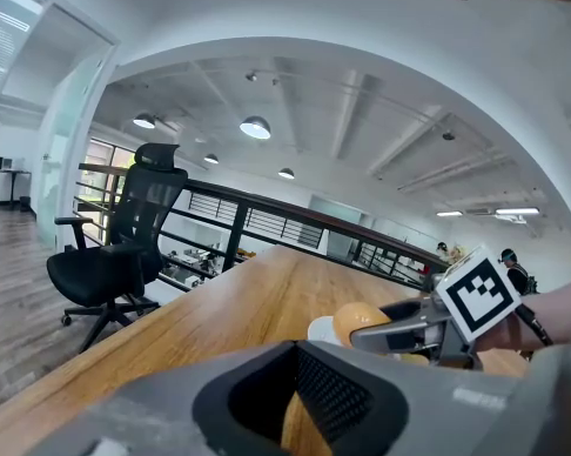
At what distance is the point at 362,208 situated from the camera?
19.428ft

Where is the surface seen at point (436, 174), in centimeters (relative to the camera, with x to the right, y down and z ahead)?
(397.5, -152.3, 382.9)

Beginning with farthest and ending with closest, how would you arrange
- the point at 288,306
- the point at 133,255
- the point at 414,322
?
the point at 133,255
the point at 288,306
the point at 414,322

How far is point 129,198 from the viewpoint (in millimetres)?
892

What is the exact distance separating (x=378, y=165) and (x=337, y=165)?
55.34 inches

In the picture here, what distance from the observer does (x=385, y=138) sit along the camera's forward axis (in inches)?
152.41

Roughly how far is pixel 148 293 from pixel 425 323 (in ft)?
5.22

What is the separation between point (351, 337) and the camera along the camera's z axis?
18.7 centimetres

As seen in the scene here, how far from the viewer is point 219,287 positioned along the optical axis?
0.32 m

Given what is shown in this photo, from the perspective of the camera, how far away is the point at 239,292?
0.32 metres

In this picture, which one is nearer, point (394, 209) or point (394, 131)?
point (394, 131)

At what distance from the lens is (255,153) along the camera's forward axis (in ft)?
20.35

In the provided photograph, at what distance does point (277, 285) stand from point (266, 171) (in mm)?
6244

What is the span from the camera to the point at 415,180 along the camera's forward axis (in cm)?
476.6

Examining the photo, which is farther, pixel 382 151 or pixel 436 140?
pixel 382 151

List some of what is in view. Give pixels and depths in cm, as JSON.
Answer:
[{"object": "roll", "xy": [361, 321], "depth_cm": 19.8}]

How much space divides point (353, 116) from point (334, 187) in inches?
102.94

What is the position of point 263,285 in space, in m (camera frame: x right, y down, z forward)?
(-0.050, 0.129, 0.386)
